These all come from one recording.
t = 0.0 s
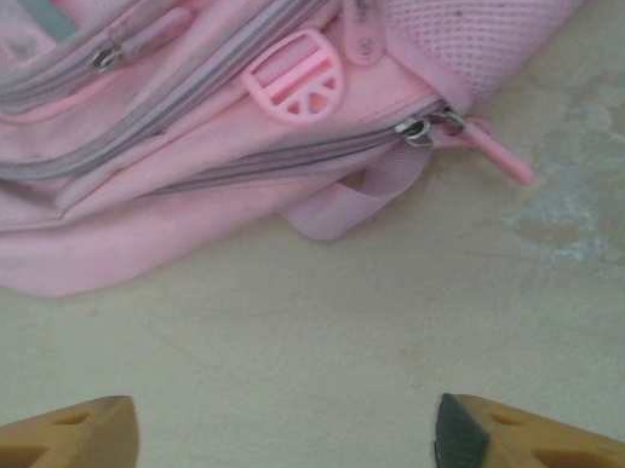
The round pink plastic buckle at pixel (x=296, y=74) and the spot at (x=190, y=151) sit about 4.7 cm from each other.
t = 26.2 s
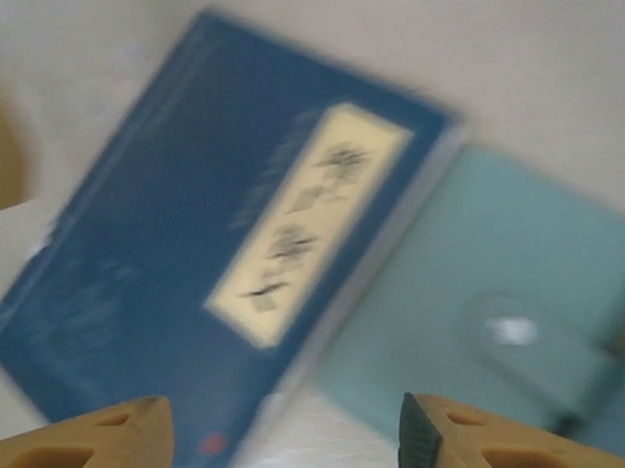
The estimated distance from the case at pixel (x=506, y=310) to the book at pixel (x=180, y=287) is 12.0 cm.
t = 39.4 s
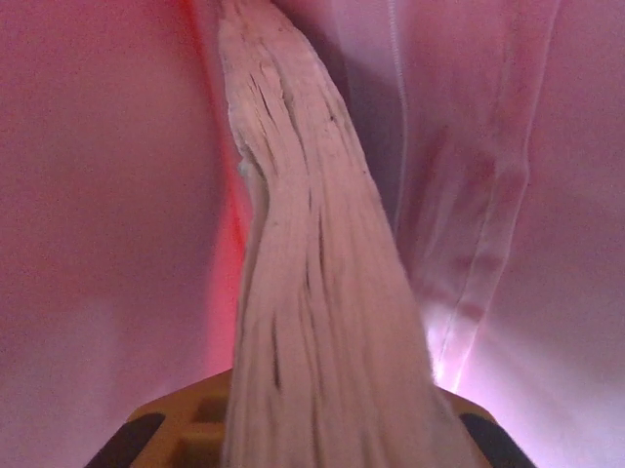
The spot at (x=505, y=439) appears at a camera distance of 5.7 cm.
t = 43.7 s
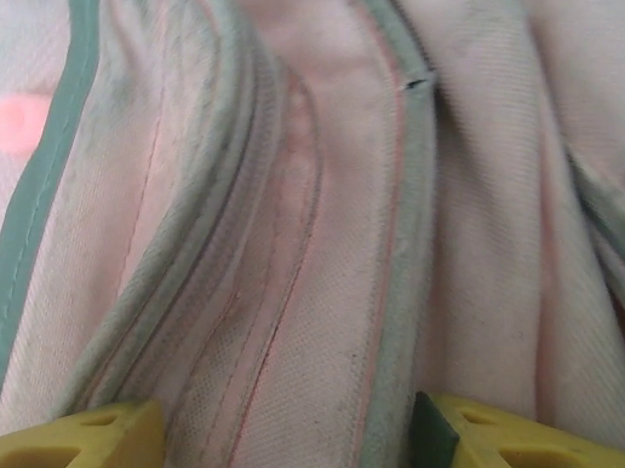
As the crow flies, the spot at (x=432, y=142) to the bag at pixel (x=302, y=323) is 4.4 cm.
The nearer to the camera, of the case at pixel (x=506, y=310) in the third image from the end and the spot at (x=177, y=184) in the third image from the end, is the case at pixel (x=506, y=310) in the third image from the end.
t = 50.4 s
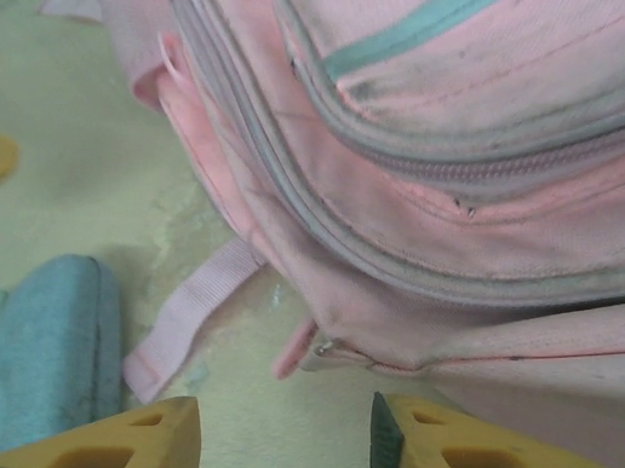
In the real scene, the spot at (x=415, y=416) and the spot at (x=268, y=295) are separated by 11.5 cm, point to point.
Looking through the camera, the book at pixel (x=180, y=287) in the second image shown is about 18.8 cm away.
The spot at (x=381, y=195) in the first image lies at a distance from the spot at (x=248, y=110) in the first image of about 6.1 cm.
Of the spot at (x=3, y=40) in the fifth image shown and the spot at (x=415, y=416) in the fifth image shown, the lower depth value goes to the spot at (x=415, y=416) in the fifth image shown.
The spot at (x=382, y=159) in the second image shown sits 17.8 cm from the camera.
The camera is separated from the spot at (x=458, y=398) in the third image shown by 6.8 cm.
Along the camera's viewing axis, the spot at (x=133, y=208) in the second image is 20.2 cm out.
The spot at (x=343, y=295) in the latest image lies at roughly 12.5 cm from the camera.
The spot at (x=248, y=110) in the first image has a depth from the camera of 17.0 cm.
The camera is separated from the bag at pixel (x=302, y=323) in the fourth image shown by 9.3 cm.
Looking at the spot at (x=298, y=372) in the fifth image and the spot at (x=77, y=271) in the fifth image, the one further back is the spot at (x=77, y=271) in the fifth image.
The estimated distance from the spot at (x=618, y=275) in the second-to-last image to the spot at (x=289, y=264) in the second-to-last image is 5.9 cm.
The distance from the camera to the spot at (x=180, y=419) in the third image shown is 6.2 cm.
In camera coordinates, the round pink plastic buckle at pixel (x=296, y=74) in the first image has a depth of 16.5 cm.
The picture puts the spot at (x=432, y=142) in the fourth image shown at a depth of 9.6 cm.
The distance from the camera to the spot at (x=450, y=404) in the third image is 6.6 cm.
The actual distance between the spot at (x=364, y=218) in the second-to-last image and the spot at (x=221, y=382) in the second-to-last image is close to 4.3 cm.
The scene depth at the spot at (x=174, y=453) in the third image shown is 5.7 cm.
